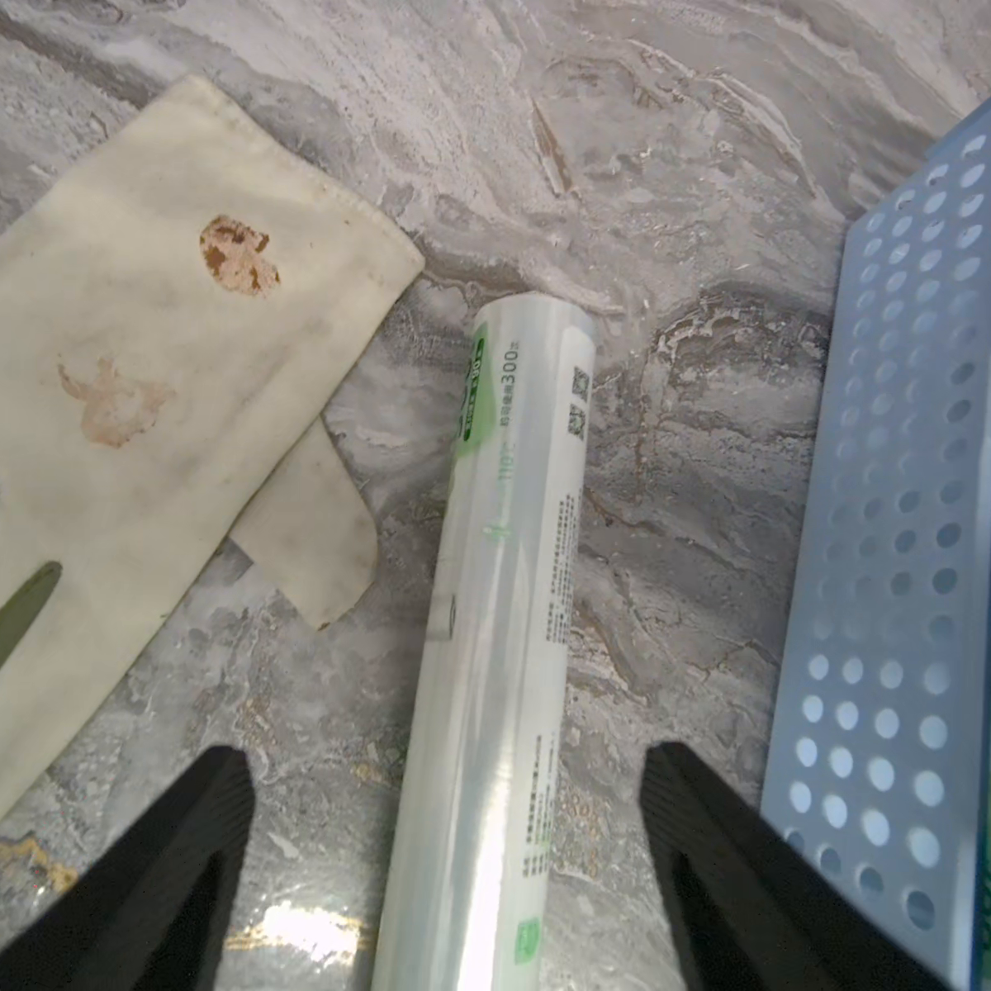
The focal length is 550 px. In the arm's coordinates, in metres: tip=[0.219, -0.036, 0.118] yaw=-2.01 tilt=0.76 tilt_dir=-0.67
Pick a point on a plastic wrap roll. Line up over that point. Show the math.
Plastic wrap roll: at (473, 831)
Going straight down, the gripper lands at: (385, 704)
Error right in the image ≈ 0.021 m
Error up in the image ≈ -0.029 m
Image right, in the arm's axes = (cos(yaw), sin(yaw)) = (cos(-2.01), sin(-2.01)) = (-0.425, -0.905)
Image up, in the arm's axes = (-sin(yaw), cos(yaw)) = (0.905, -0.425)
Move = error right × image right + error up × image up = 0.021 × (-0.425, -0.905) + (-0.029) × (0.905, -0.425) = (-0.035, -0.007) m
Target = tip + move = (0.219, -0.036) + (-0.035, -0.007) = (0.184, -0.043) m
Length of the move = √((-0.035)² + (-0.007)²) = 0.036 m
Lined up before the move (within 0.02 m)? 0.036 ≥ 0.02, so no
